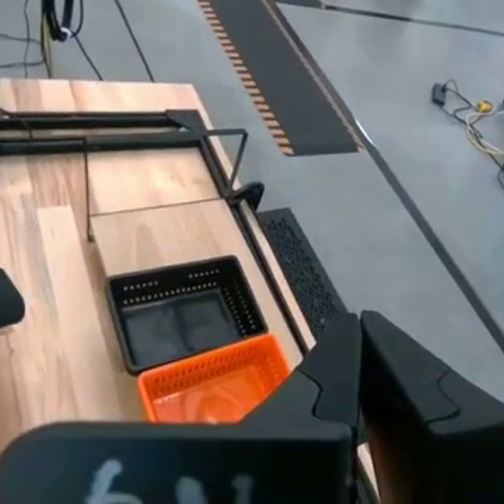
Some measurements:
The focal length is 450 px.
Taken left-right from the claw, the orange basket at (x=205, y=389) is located 13.6 centimetres to the left.
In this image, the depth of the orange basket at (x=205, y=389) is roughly 50.4 centimetres.
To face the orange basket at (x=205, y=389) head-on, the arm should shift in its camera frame down.
